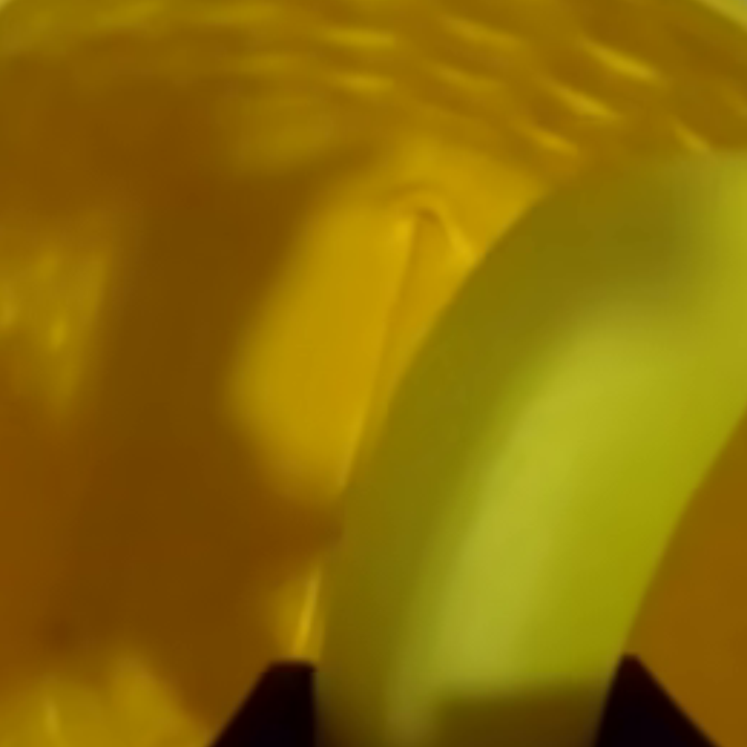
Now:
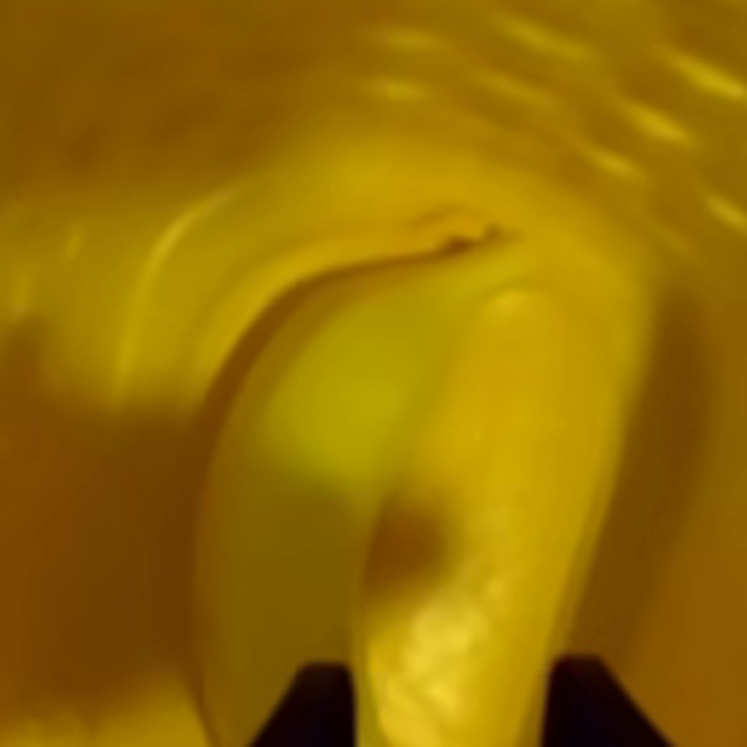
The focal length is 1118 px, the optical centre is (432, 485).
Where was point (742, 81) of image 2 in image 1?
[646, 64]
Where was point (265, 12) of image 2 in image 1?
[252, 19]
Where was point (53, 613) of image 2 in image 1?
[74, 541]
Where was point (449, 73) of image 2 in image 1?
[407, 68]
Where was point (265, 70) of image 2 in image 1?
[253, 68]
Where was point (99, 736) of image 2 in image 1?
[113, 654]
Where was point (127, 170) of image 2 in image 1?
[139, 155]
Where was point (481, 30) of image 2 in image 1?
[430, 29]
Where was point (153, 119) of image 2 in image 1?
[160, 110]
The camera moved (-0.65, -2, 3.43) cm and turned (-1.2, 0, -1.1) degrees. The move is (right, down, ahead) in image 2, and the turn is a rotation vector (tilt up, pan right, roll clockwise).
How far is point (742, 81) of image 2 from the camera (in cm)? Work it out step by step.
Same point in image 1: (646, 64)
Lens distortion: too large to triangulate
Estimated depth ≈ 16.1 cm
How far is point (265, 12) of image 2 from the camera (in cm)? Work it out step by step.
Same point in image 1: (252, 19)
Lens distortion: too large to triangulate
Estimated depth ≈ 16.3 cm
